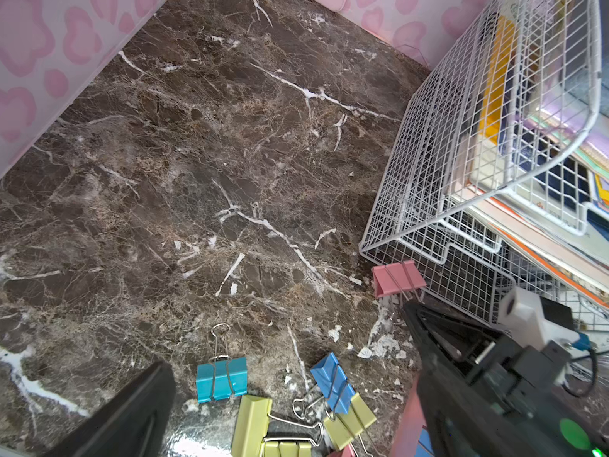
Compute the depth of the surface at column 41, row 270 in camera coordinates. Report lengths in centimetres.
Approx. 25.8 centimetres.
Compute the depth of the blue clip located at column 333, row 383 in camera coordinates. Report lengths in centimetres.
Approx. 28.4 centimetres.
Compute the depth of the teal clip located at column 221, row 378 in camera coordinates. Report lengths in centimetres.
Approx. 25.7 centimetres.
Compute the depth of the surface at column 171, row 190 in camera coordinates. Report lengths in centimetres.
Approx. 31.6 centimetres.
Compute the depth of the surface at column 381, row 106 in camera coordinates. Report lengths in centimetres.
Approx. 45.1 centimetres.
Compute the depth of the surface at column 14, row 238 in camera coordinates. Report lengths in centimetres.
Approx. 25.9 centimetres.
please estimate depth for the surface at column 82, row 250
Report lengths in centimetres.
Approx. 27.3 centimetres.
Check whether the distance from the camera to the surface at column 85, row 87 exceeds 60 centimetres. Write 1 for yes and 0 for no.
0
